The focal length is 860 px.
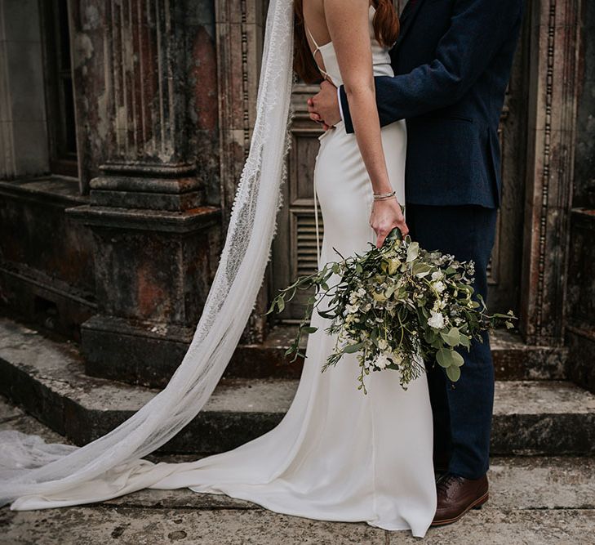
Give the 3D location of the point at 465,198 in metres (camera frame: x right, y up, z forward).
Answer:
(0.60, 0.26, 3.10)

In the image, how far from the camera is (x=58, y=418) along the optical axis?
4.21 m

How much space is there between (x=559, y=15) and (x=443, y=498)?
221cm

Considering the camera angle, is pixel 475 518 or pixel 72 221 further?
pixel 72 221

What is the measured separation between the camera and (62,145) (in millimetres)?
5715

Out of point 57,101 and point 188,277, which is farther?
point 57,101

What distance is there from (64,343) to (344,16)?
2.85m

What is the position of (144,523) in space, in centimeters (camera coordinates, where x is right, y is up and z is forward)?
(-59, -96, 332)

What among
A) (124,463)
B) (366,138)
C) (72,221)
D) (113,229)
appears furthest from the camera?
(72,221)

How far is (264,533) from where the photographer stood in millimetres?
3219

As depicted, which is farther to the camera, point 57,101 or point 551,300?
point 57,101

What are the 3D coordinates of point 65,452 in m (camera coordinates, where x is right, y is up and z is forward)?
(-1.05, -0.81, 3.90)

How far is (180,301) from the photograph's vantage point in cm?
418

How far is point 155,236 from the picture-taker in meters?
4.15

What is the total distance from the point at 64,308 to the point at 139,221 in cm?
123

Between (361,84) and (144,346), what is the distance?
188 centimetres

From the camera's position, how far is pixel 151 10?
4.00m

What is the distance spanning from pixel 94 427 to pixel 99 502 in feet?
1.87

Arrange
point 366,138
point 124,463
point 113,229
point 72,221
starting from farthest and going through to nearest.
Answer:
point 72,221 → point 113,229 → point 124,463 → point 366,138

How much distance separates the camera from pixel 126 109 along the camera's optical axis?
4129 mm

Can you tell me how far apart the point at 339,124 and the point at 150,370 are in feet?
5.58

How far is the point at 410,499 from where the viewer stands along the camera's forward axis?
10.7 feet

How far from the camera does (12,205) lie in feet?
18.6
